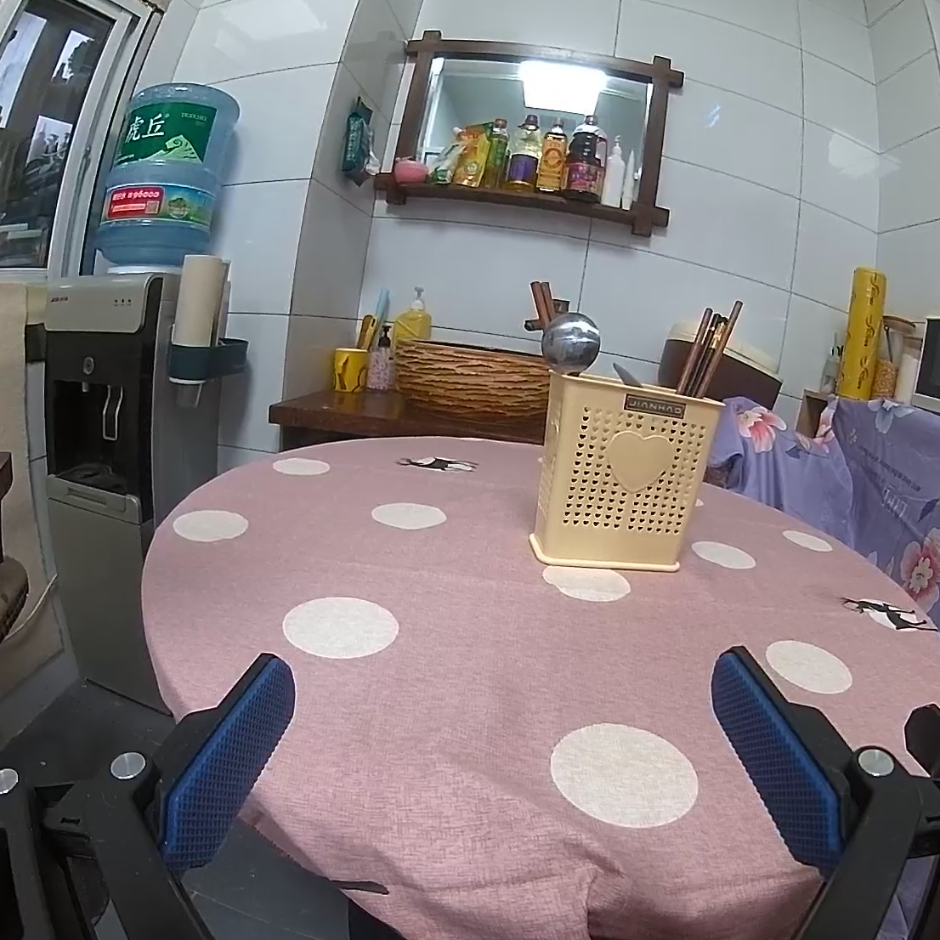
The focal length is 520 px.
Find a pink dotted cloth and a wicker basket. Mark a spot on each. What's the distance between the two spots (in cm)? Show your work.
Pink dotted cloth: at (503, 743), depth ≈ 22.8 cm
Wicker basket: at (475, 382), depth ≈ 95.3 cm
Gap across the image ≈ 34.6 cm
Depth gap = 95.3 − 22.8 = 72.5 cm
Total distance = √(gap across the image² + depth gap²) = √(34.6² + 72.5²) = 80.3 cm
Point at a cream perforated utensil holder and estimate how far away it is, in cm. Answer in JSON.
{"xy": [626, 455], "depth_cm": 40.7}
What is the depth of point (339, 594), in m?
0.34
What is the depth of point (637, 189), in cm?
116.0
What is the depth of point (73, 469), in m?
0.82
